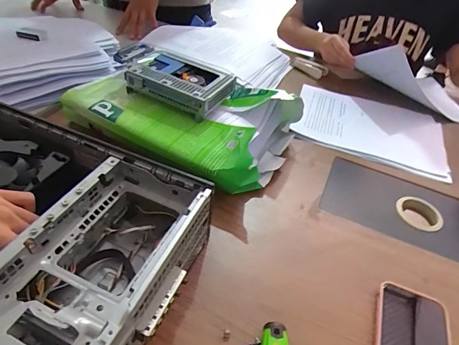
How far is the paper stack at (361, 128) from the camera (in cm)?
67.6
